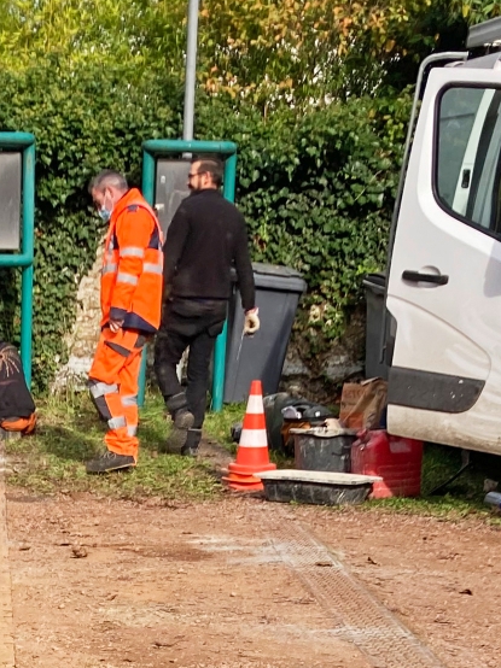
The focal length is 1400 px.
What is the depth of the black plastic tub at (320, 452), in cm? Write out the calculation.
Edges: (292, 437), (356, 437)
Actual size ≈ 36.4 cm
Apparent size = 356 - 292 = 64 px
Depth = focal length · actual size / apparent size = 1400 · 36.4 / 64 = 796.2 cm
